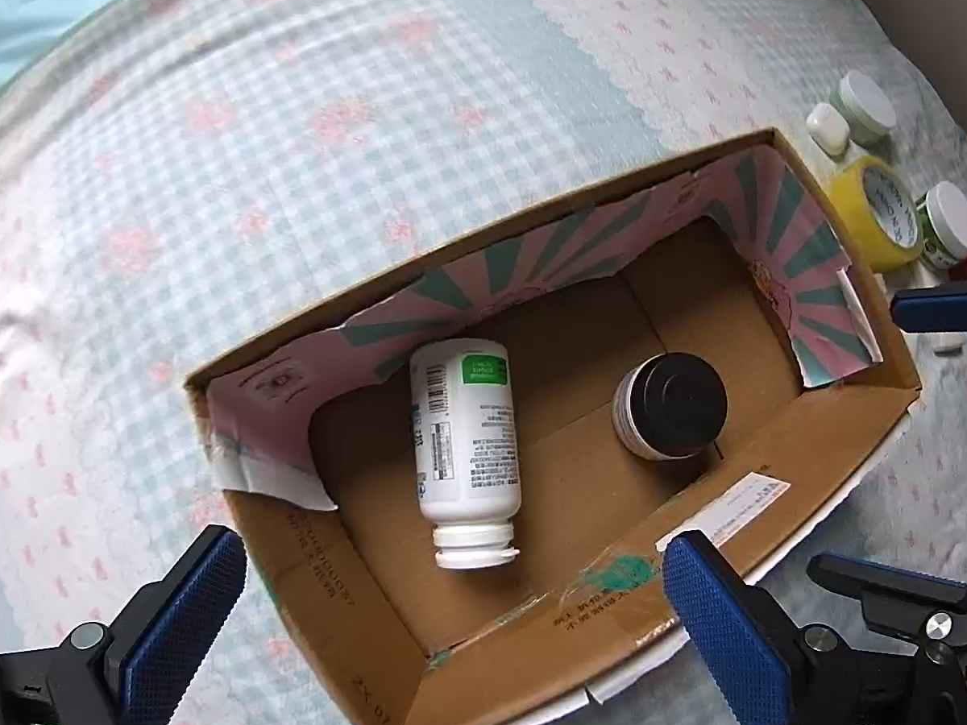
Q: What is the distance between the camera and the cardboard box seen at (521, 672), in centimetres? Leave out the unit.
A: 18.1
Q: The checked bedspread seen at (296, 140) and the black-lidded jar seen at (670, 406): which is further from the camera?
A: checked bedspread
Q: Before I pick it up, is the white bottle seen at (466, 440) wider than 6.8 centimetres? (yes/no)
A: no
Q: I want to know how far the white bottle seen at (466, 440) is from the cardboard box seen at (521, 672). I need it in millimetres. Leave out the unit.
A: 106
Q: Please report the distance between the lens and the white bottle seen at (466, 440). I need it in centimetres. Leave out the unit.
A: 23.0
